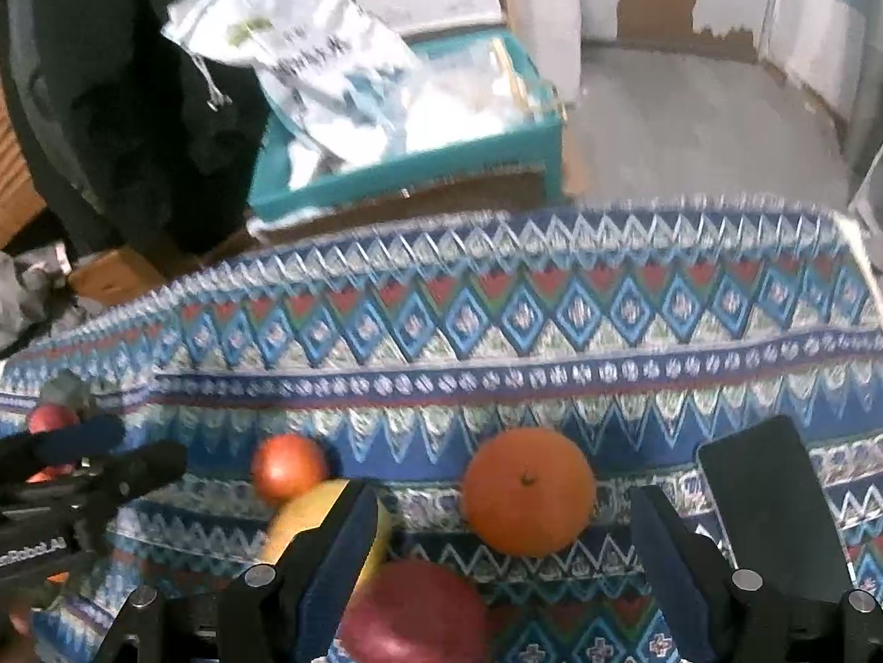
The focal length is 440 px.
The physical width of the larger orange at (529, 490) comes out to 6 cm.
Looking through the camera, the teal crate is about 40 cm away.
